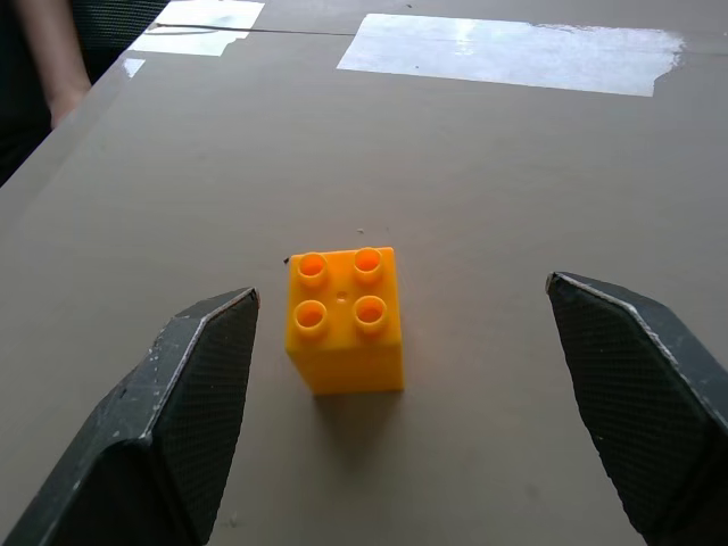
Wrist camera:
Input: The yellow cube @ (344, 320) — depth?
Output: 12.5 centimeters
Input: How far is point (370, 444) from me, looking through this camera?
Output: 14.2 centimeters
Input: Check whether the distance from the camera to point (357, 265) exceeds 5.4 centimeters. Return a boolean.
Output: true
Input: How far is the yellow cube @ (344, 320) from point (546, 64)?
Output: 21.9 centimeters
